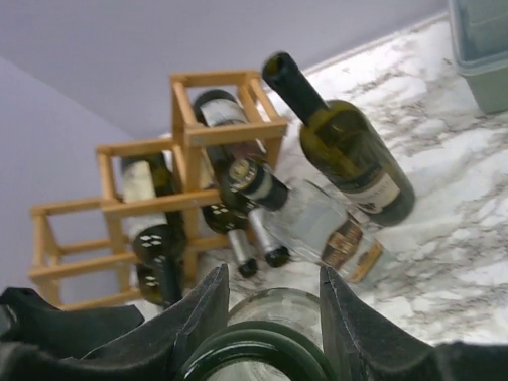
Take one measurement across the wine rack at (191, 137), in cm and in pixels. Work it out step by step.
Real size: about 21.0 cm
Edges: (112, 144), (213, 248)
Size in the image = sqrt((213 - 112)^2 + (248 - 144)^2) = 145 px
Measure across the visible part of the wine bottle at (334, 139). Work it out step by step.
Real size: about 7.0 cm
Edges: (311, 163), (362, 112)
Size in the image = sqrt((362 - 311)^2 + (163 - 112)^2) = 72 px
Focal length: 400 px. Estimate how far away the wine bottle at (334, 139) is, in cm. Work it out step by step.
Distance from the camera = focal length * real size / size in the image = 400 * 7.0 / 72 = 38.9 cm
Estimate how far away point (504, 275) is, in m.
0.448
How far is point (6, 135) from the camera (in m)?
0.690
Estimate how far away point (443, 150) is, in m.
0.540
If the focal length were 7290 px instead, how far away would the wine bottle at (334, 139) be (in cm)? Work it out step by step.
Distance from the camera = focal length * real size / size in the image = 7290 * 7.0 / 72 = 708.8 cm
